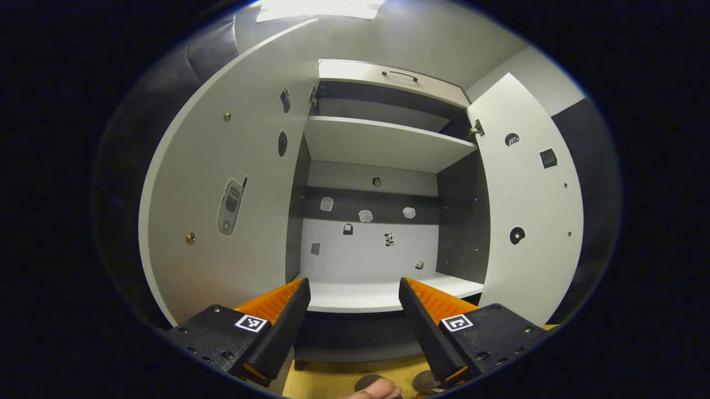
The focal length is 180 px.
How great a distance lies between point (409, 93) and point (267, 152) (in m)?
0.453

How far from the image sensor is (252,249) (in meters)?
0.151

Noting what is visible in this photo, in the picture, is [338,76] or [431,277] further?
[431,277]

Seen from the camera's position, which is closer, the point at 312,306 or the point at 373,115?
the point at 312,306

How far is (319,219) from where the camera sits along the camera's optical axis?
1.819ft

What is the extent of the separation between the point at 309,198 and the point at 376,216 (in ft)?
0.750

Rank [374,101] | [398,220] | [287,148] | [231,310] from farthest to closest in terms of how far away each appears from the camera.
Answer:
[398,220]
[374,101]
[287,148]
[231,310]

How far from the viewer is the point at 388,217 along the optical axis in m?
0.579

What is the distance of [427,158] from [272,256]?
0.516 meters

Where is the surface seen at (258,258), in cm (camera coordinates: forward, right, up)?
(16.5, -10.4, -7.0)

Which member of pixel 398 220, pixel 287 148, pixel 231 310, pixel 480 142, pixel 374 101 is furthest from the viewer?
pixel 398 220

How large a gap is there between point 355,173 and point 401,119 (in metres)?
0.276

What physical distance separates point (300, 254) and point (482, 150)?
63.5 cm

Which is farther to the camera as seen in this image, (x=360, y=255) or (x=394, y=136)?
(x=360, y=255)

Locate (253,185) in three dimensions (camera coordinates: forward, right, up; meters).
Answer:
(0.151, -0.097, 0.018)

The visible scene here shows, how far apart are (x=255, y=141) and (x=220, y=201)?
0.258 feet

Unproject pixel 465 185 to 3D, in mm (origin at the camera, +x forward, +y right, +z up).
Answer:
(454, 332, 57)

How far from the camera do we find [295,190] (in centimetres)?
40.8

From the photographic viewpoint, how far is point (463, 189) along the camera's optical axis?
0.462 m

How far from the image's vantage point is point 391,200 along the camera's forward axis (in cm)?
58.8

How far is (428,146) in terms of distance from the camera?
0.441 metres

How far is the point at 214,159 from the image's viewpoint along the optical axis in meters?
0.085

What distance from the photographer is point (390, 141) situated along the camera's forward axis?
0.438m
